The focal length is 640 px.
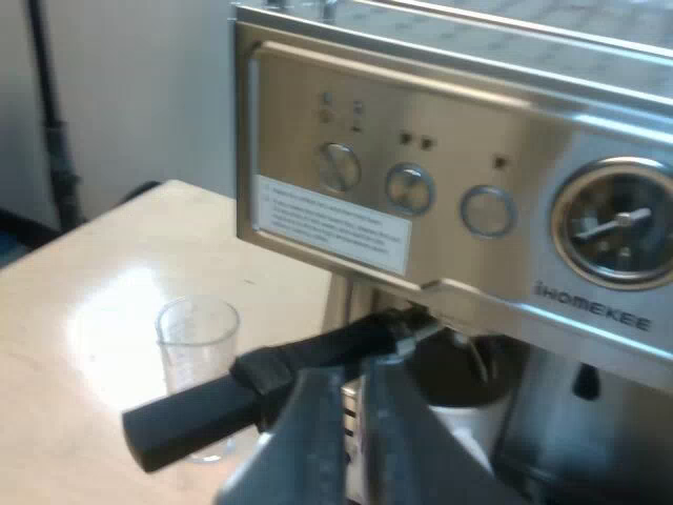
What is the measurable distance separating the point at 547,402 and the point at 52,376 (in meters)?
0.38

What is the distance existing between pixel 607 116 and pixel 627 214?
3.4 centimetres

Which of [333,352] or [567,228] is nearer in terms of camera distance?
[567,228]

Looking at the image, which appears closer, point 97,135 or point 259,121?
point 259,121

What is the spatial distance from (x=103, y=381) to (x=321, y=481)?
479 mm

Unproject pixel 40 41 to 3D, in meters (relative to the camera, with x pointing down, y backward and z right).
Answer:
(-0.337, -0.979, -0.462)

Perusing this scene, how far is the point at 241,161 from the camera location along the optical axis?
266 millimetres

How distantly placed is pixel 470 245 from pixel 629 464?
0.707 feet

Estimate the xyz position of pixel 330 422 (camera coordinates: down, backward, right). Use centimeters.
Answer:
(2.3, -9.3, -0.2)

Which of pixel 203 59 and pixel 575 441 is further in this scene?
pixel 203 59

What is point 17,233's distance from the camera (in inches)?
72.75

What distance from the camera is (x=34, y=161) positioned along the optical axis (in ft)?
5.50

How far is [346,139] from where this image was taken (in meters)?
0.24

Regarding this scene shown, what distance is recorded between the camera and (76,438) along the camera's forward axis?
1.524 feet

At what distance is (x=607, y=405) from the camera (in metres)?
0.36

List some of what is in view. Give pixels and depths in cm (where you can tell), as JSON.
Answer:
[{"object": "dark-handled metal holder", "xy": [263, 384], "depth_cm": 25.0}, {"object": "clear measuring glass", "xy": [198, 337]}]

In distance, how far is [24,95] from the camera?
1558mm

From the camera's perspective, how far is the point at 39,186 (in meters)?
1.72
